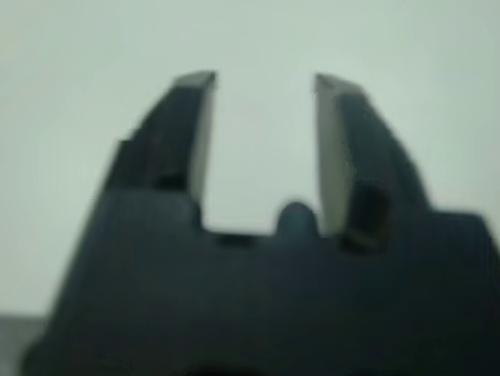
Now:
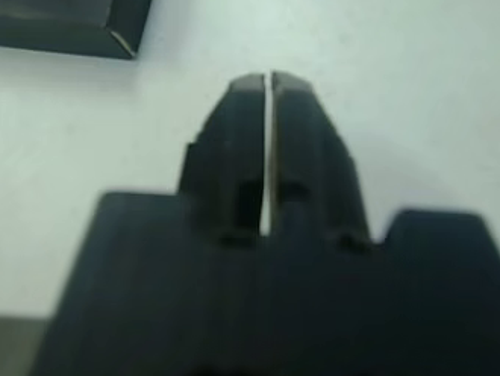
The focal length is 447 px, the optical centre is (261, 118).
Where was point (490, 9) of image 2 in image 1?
out of view
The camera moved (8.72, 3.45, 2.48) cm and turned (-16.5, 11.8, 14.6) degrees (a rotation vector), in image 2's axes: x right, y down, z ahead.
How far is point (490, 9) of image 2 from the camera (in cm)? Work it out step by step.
Same point in image 1: out of view, so can't triangulate
Depth ≈ 15.8 cm
